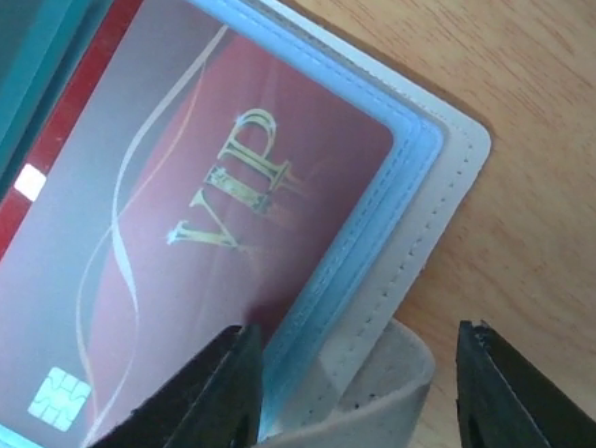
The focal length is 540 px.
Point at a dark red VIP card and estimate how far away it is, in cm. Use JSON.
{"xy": [193, 174], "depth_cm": 9.8}
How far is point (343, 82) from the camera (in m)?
0.097
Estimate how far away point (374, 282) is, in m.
0.102
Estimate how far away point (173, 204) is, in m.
0.099
